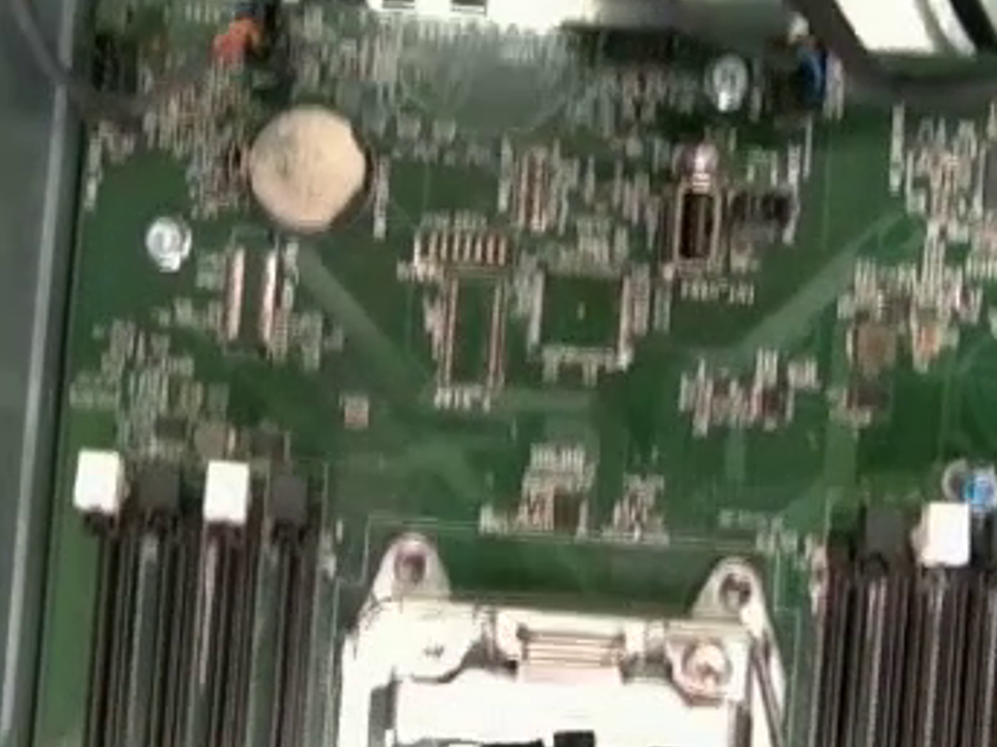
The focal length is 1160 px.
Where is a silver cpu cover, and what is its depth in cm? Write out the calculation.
Location: (679, 696)
Endpoints: (337, 719), (781, 729)
Size in the image = sqrt((781 - 337)^2 + (729 - 719)^2) = 444 px
Actual size ≈ 7.5 cm
Distance = focal length * actual size / size in the image = 1160 * 7.5 / 444 = 19.6 cm
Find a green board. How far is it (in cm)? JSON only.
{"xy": [494, 363], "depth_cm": 19.9}
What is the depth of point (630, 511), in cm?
19.9
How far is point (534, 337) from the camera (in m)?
0.200
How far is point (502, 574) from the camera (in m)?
0.198
